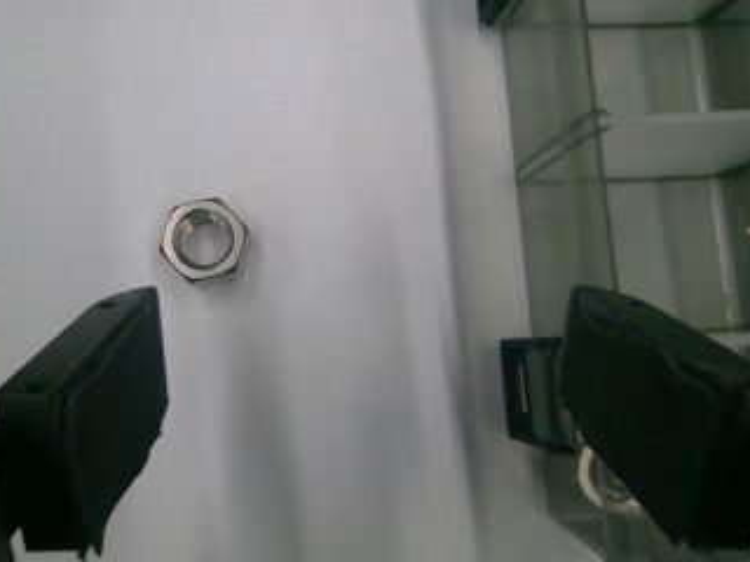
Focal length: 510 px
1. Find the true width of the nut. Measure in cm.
2.1
